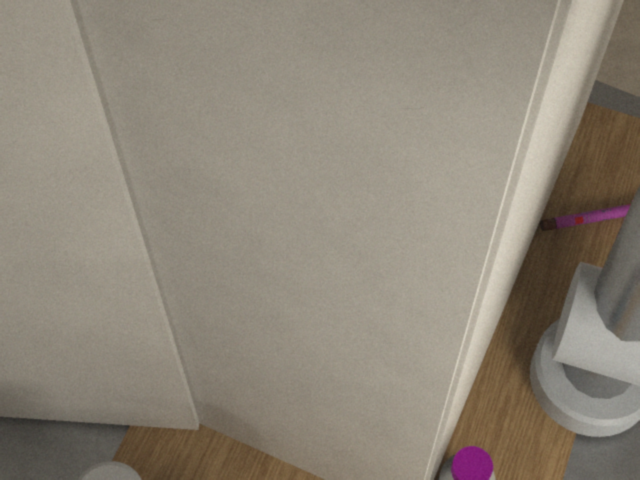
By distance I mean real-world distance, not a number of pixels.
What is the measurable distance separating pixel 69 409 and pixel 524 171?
1.812 feet

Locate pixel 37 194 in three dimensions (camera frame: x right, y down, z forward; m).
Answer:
(-0.155, -0.025, 0.567)

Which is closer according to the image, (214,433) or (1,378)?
(1,378)

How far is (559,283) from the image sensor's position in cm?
96.1

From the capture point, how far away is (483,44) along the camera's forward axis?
352mm

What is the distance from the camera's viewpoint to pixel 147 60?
1.483ft

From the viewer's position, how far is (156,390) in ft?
2.669

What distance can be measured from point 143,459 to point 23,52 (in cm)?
49.8

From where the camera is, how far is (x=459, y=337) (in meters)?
0.542

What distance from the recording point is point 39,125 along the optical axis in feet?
1.671

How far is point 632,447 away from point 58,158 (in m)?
0.578

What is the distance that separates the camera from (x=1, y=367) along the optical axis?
79.5 centimetres

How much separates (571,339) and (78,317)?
1.205 feet

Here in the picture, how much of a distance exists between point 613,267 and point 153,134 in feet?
1.258

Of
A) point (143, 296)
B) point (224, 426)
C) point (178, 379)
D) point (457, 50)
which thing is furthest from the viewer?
point (224, 426)

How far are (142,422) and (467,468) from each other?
0.287m

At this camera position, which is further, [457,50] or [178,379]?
[178,379]

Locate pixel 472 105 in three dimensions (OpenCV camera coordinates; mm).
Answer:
(56, -50, 381)

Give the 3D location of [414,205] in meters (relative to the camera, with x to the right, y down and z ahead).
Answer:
(0.042, -0.015, 0.455)

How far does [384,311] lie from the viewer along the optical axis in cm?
55.5

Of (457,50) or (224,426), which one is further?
(224,426)

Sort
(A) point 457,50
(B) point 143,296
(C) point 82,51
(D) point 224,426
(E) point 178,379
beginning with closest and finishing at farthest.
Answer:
1. (A) point 457,50
2. (C) point 82,51
3. (B) point 143,296
4. (E) point 178,379
5. (D) point 224,426

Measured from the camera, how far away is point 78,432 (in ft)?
2.931
